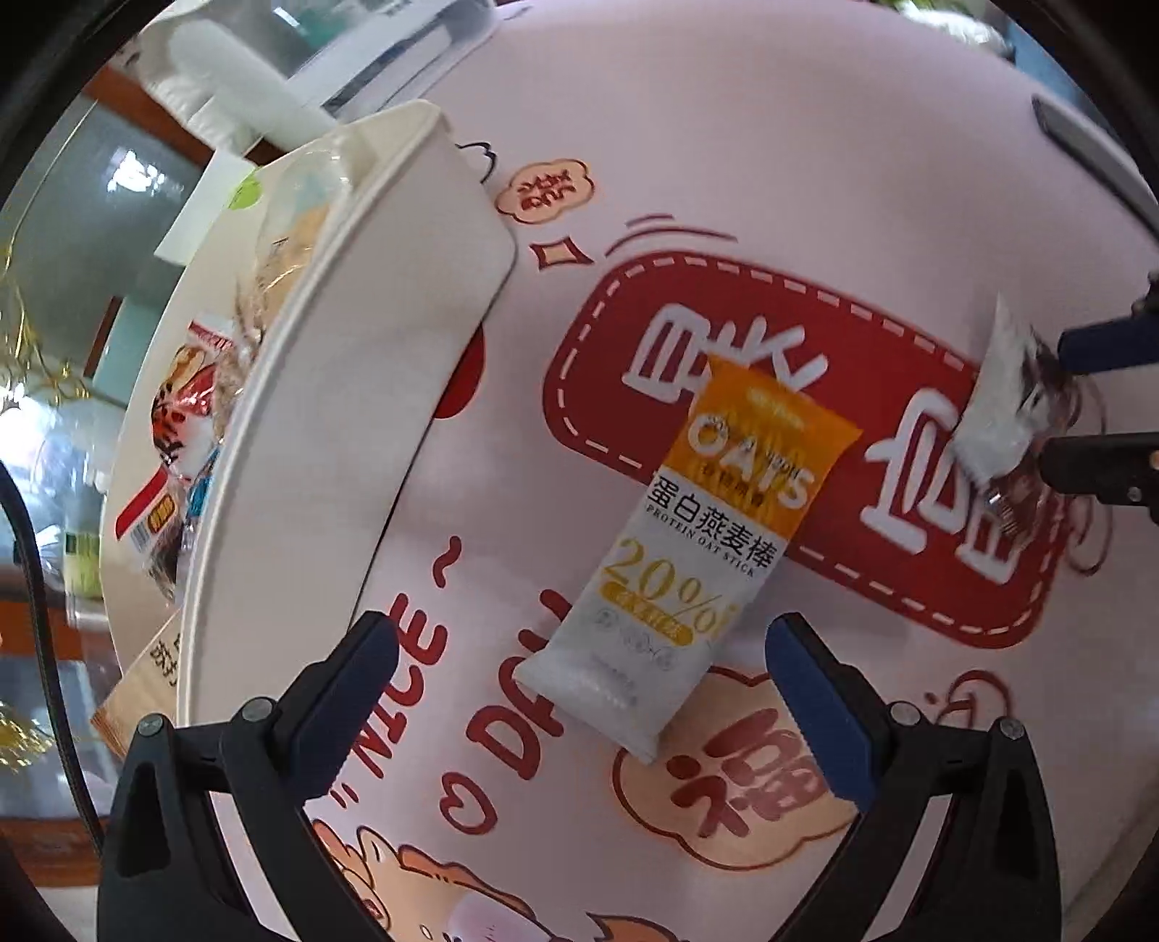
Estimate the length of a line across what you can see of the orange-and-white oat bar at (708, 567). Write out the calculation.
True span ~ 4.0 cm
Edges: (629, 518), (755, 597)
Span in the image = sqrt((755 - 629)**2 + (597 - 518)**2) = 149 px
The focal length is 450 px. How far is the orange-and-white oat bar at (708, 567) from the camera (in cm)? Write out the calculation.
Distance = focal length * true span / span in the image = 450 * 4.0 / 149 = 12.1 cm
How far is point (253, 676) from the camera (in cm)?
12.6
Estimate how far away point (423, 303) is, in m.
0.143
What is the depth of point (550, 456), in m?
0.157
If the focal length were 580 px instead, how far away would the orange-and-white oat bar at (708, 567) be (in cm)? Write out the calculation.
Distance = focal length * true span / span in the image = 580 * 4.0 / 149 = 15.6 cm
